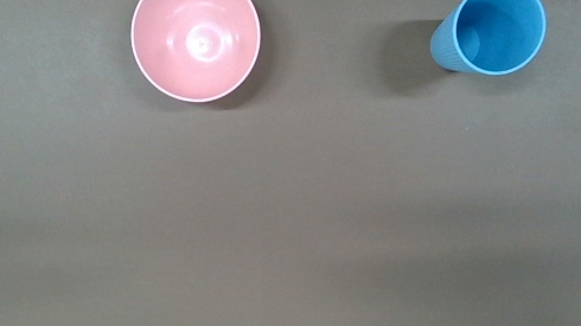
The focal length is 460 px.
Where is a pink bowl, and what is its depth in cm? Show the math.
Location: (196, 25)
Endpoints: (132, 34), (260, 34)
Span in pixels = 260 - 132 = 128 px
True span ≈ 13.4 cm
Depth = focal length · true span / span in pixels = 460 · 13.4 / 128 = 48.2 cm
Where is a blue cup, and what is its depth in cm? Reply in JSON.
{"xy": [493, 34], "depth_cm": 48.1}
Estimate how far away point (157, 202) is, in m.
0.56
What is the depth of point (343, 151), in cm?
53.6
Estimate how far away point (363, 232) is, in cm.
54.8
